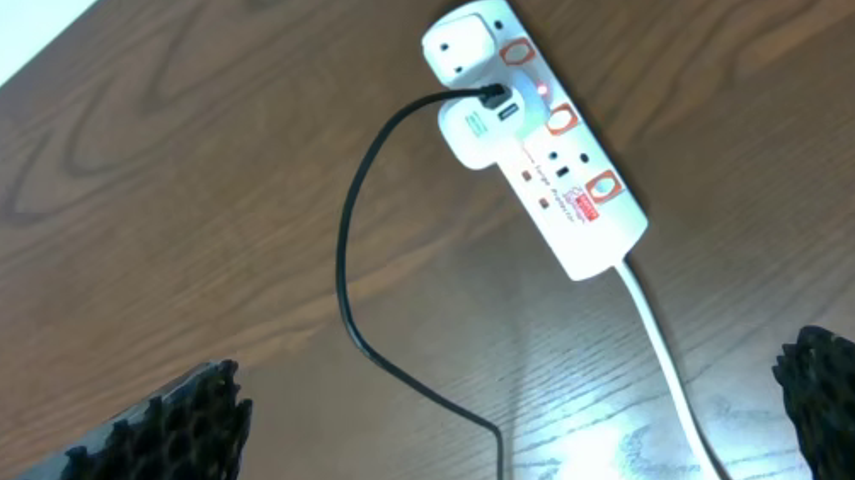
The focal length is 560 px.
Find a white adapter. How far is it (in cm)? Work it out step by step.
Position in the image: (523, 133)
Edge pixels: (443, 18), (606, 270)
Apparent size = √((606 - 443)² + (270 - 18)²) = 300 px
Physical size ≈ 20.4 cm
Depth = focal length × physical size / apparent size = 560 × 20.4 / 300 = 38.1 cm
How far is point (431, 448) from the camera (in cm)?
43.8
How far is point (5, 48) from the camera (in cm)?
48.5
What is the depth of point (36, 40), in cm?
49.4
